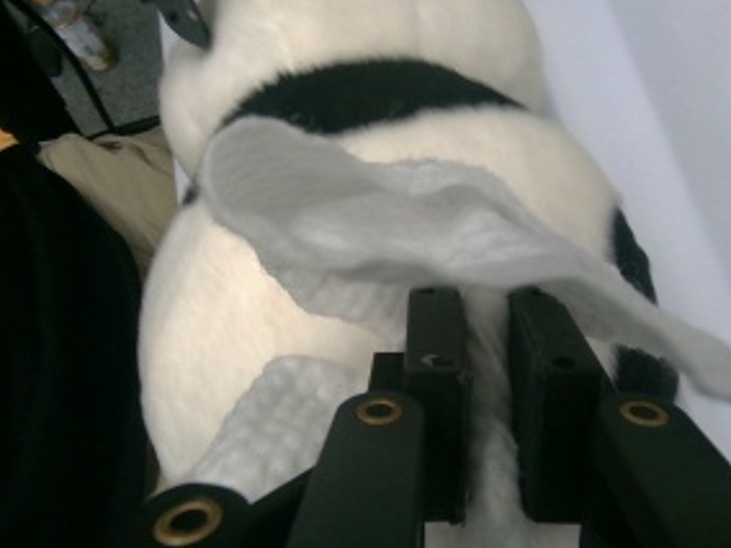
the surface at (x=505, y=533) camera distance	7.5 centimetres
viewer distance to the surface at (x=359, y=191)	12.3 centimetres
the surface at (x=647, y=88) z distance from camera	26.2 centimetres
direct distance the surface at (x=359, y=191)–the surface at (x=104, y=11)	143.8 centimetres
